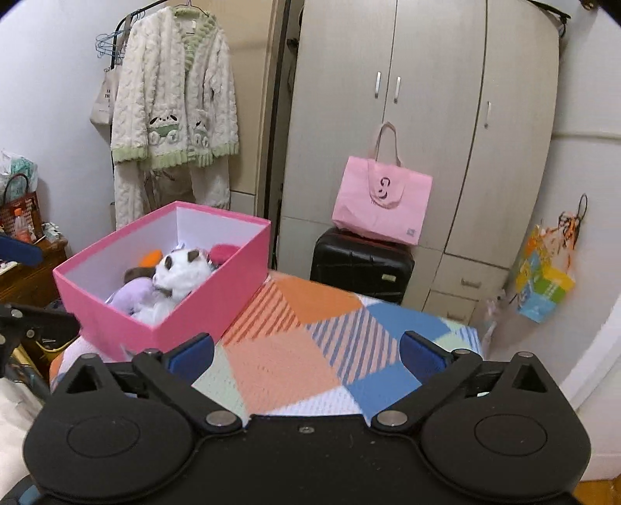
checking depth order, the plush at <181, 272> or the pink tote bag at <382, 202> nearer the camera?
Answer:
plush
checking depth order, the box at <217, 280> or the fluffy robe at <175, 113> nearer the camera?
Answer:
box
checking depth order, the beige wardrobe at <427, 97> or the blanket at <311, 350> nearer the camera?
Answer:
blanket
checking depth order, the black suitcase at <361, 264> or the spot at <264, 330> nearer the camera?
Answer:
spot at <264, 330>
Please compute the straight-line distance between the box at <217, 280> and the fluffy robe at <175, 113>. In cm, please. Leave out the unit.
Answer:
84.5
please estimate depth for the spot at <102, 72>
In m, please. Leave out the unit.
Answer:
0.923
